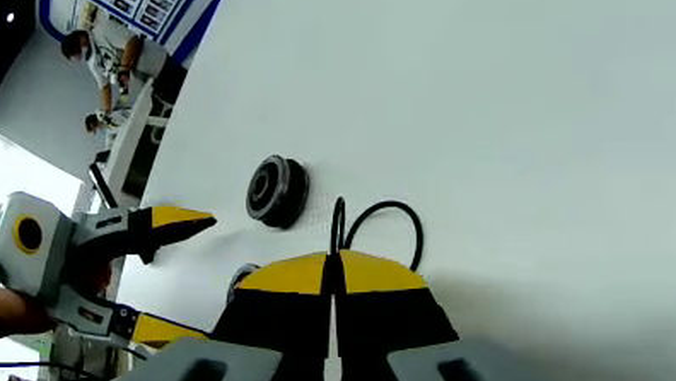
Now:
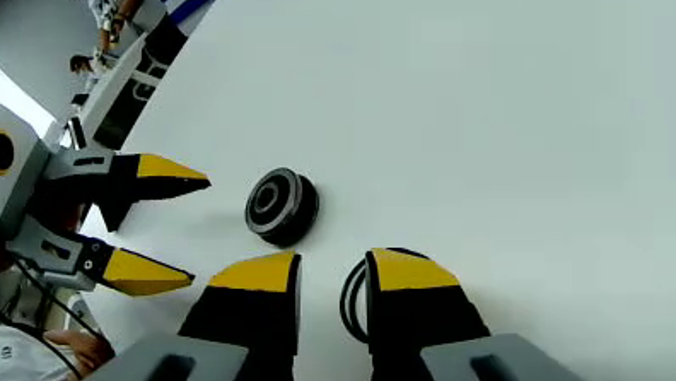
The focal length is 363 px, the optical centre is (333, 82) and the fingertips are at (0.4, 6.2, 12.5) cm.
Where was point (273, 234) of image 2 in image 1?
[270, 216]
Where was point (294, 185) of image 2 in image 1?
[282, 168]
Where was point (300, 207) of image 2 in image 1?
[290, 187]
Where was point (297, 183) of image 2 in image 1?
[285, 166]
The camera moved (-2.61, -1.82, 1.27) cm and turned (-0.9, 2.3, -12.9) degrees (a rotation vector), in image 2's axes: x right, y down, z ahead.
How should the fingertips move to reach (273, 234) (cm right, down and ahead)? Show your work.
Same point in image 1: (270, 216)
Lens distortion: small
Corrected for the turn = (270, 216) rotated by (0.9, -2.3, 12.9) degrees = (227, 192)
Disparity in x = 227 - 273 = -46 px
Pixels from centre = 227 - 333 = -106 px
Depth = (focal length × move right - pixels from centre × move ahead) / disparity = (363 × (-2.61) - (-106) × 1.27) / (-46) = (-947.43 - (-134.62)) / (-46) = -812.81 / (-46) = 17.7 cm
Right of the camera ≈ -3.1 cm
Down from the camera ≈ 8.0 cm
Offset = (right, down, depth) - fingertips = (-3.1, 8.0, 17.7) - (0.4, 6.2, 12.5) = (-3.5, 1.8, 5.2) cm
Is that point where the fingertips would close? no
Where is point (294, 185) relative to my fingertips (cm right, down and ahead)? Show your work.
Same point in image 1: (282, 168)
Lens distortion: small
Corrected for the turn = (282, 168) rotated by (0.9, -2.3, 12.9) degrees = (250, 147)
Disparity in x = 250 - 294 = -44 px
Pixels from centre = 250 - 333 = -83 px
Depth = (focal length × move right - pixels from centre × move ahead) / disparity = (363 × (-2.61) - (-83) × 1.27) / (-44) = (-947.43 - (-105.41)) / (-44) = -842.02 / (-44) = 19.1 cm
Right of the camera ≈ -2.1 cm
Down from the camera ≈ 5.6 cm
Offset = (right, down, depth) - fingertips = (-2.1, 5.6, 19.1) - (0.4, 6.2, 12.5) = (-2.5, -0.6, 6.6) cm
Is that point where the fingertips would close? no
